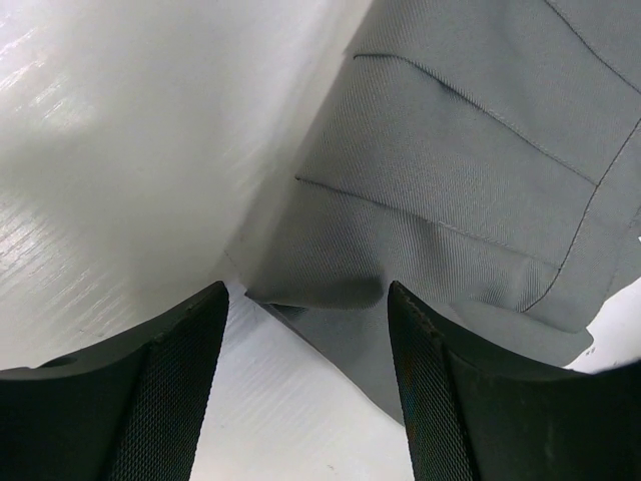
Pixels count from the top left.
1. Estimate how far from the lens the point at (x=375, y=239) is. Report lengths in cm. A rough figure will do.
15 cm.
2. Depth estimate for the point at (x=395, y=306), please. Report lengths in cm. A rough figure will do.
13 cm.
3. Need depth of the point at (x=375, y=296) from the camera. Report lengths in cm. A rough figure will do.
17 cm.
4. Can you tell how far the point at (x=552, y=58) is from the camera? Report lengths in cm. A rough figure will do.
16 cm.
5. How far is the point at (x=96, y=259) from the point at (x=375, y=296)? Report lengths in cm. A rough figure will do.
10 cm.
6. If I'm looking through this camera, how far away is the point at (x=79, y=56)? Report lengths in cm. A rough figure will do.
11 cm.
